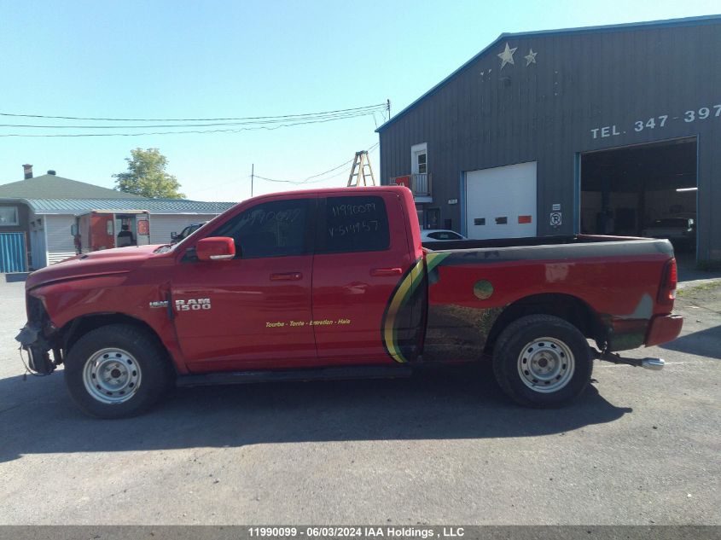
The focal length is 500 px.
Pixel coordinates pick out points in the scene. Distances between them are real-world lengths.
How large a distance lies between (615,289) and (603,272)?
0.19 meters

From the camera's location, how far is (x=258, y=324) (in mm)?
4492

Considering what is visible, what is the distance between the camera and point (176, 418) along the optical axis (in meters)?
4.62

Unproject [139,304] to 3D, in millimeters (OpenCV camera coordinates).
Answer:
(-1960, 303, 4473)

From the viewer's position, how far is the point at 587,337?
16.5 ft

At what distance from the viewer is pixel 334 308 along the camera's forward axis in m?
4.47

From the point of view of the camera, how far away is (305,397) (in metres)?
5.06

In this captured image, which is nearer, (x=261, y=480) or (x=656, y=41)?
(x=261, y=480)

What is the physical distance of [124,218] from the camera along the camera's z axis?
2156 centimetres

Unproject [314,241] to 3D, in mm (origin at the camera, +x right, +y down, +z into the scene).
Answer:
(-421, -257, 4609)

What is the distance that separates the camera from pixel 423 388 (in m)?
5.27

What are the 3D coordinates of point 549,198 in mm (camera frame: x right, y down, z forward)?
(6631, -2520, 17734)

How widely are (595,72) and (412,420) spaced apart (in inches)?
618

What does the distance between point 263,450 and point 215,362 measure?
104 cm

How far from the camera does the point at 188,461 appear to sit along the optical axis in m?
3.80

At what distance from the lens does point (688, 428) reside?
13.6 ft

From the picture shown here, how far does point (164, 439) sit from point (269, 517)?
5.10 ft

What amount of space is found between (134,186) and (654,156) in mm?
51123

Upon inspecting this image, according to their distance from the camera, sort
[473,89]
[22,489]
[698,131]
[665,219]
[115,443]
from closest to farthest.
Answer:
[22,489], [115,443], [698,131], [473,89], [665,219]

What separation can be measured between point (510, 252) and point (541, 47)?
52.7 ft

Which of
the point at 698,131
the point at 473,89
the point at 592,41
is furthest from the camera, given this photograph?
the point at 473,89

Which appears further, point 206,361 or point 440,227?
point 440,227

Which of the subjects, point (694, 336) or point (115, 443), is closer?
point (115, 443)
